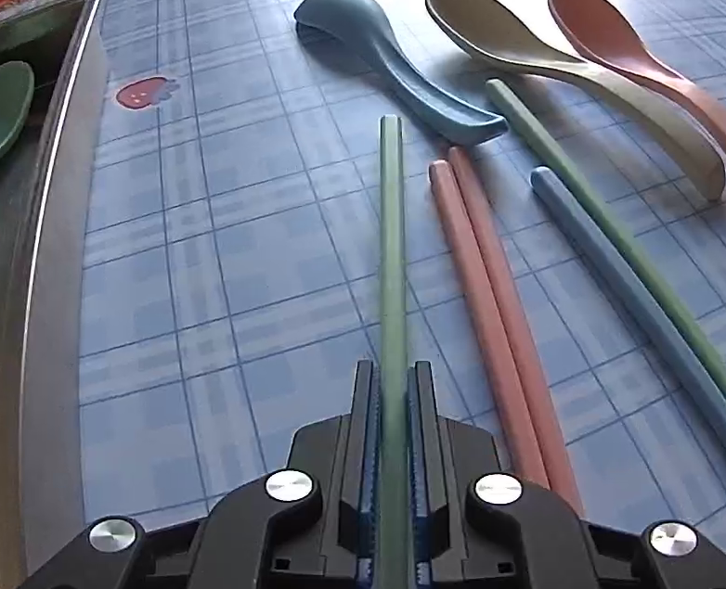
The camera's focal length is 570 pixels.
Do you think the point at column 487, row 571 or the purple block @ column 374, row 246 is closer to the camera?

I can't answer that: there isn't a purple block in the photo.

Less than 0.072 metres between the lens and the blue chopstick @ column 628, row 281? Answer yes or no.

No

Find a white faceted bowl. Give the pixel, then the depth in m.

I can't spot any white faceted bowl.

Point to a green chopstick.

column 392, row 224

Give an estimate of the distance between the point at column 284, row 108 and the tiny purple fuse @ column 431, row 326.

I don't see the tiny purple fuse anywhere in the frame.

